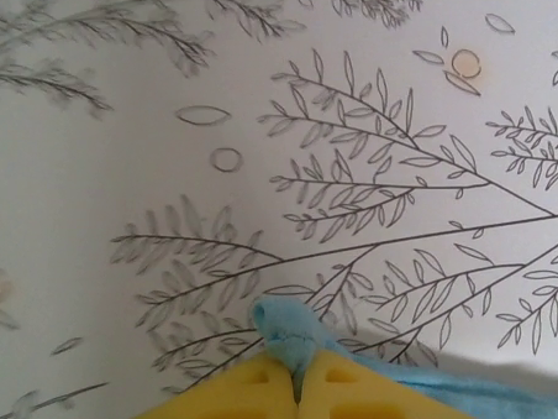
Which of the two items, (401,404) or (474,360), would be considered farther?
(474,360)

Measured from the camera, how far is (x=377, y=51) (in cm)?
11.2

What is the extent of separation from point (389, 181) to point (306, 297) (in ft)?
0.106

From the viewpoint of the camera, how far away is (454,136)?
11.2 centimetres

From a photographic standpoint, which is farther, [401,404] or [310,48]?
[310,48]

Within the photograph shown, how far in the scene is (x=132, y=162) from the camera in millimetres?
104

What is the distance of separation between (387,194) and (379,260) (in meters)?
0.015

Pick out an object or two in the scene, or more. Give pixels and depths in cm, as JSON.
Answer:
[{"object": "pale tablecloth", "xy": [136, 150], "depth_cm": 10.4}, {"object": "light blue t-shirt", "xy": [287, 329], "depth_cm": 10.0}]

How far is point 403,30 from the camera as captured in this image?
11.3 centimetres

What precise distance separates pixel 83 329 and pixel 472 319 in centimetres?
8.5

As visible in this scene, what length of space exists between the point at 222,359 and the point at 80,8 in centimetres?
8.3

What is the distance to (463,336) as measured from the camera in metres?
0.109

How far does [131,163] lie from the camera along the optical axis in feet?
0.341

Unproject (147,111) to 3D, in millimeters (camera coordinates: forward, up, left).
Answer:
(105, 21, 29)

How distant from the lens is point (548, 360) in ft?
0.362

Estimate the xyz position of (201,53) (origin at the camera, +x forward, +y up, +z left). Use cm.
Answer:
(10.7, 3.5, 1.7)

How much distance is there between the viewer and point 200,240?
4.11 inches
